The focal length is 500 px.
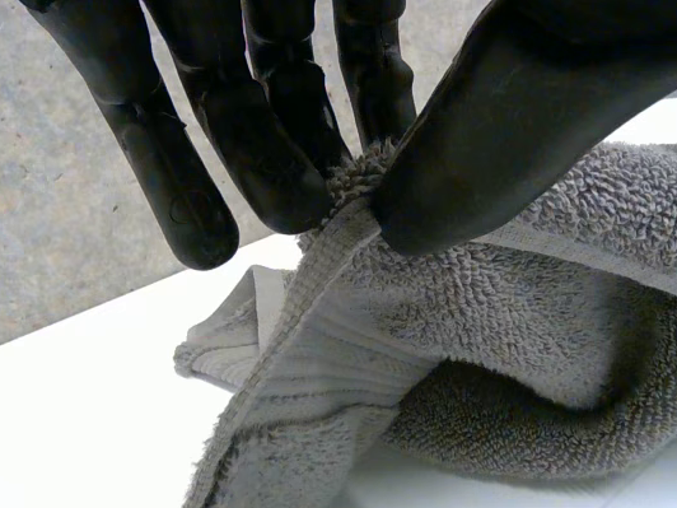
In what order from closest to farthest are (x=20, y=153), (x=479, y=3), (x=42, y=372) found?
(x=42, y=372)
(x=20, y=153)
(x=479, y=3)

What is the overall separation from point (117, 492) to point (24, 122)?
1.395ft

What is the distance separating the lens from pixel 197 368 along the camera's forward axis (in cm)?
36.3

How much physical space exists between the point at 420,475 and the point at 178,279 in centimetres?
45.9

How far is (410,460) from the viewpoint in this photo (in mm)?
217

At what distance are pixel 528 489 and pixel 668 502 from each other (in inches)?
1.94

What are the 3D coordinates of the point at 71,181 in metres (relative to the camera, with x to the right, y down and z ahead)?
(-0.297, -0.081, 0.561)

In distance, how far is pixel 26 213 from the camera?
548mm

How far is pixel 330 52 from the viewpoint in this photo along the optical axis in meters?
0.67

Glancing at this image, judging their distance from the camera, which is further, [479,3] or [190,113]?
[479,3]

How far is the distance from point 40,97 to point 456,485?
557mm

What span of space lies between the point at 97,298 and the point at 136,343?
0.556 ft

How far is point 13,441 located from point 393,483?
0.29 meters

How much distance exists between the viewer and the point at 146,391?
373 millimetres

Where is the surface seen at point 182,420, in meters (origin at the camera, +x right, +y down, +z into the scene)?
(-0.101, 0.109, 0.326)

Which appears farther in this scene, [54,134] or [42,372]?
[54,134]

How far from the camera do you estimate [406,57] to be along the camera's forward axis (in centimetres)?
73.0

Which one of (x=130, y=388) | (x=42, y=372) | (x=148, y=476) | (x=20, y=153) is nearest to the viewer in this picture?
(x=148, y=476)

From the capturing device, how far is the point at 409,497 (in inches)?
8.26

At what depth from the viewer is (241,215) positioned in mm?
658

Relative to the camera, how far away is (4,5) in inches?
19.99

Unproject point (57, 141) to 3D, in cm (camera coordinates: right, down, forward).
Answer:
(-30.5, -12.2, 54.9)

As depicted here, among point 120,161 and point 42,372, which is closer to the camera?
point 42,372
